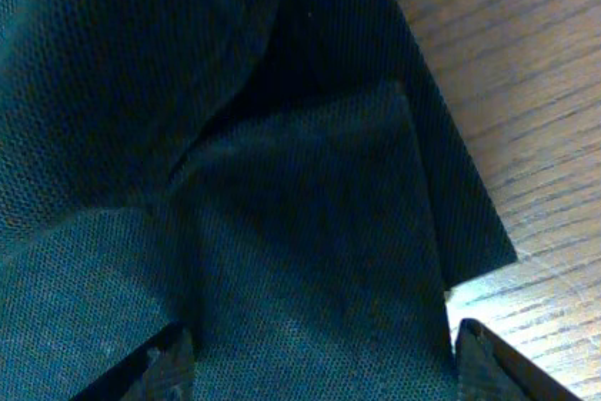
Operator: in the cam frame, jaws up or down toward the cloth at 169,149
Robot: Up.
Operator: Where's the cloth at 169,149 relative to the claw, left or right?
Robot: Left.
Operator: So how far away from us is the cloth at 169,149 in this picture?
Robot: 8.8 cm.
